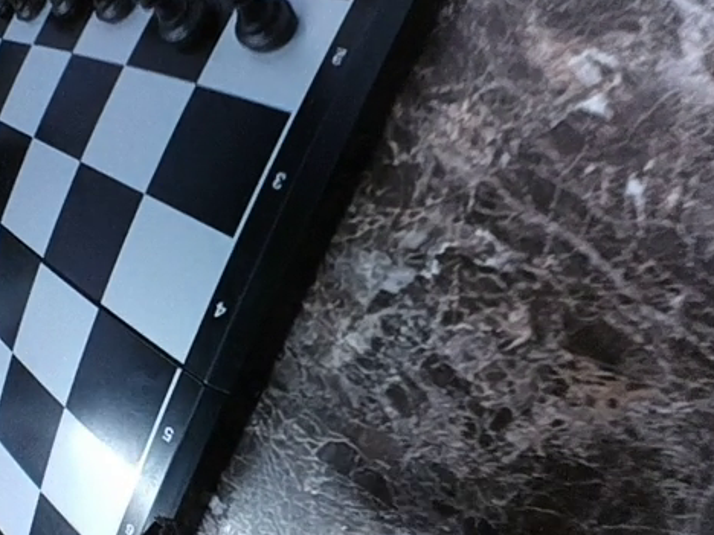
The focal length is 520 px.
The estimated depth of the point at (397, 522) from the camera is 11 cm.
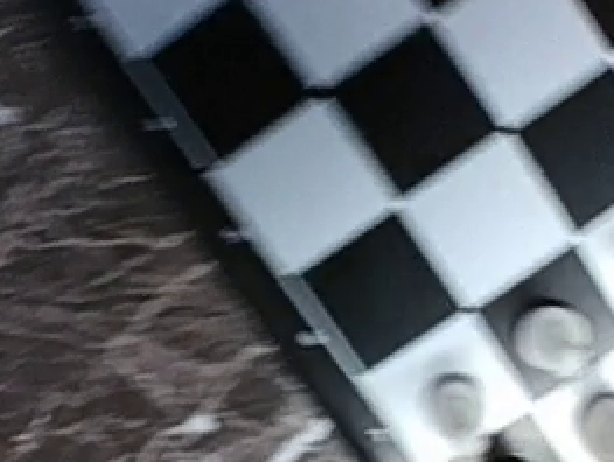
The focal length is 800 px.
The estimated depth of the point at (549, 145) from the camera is 18 cm.
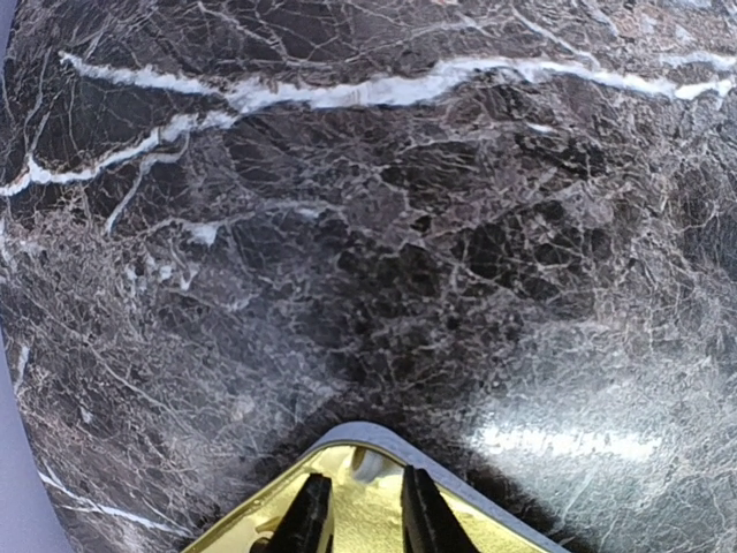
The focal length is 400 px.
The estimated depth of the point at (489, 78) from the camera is 9 cm.
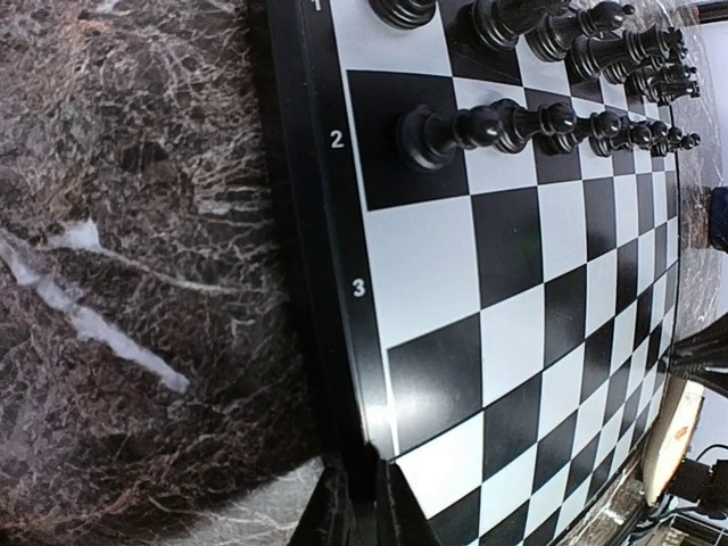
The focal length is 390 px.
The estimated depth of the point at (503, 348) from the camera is 11 cm.
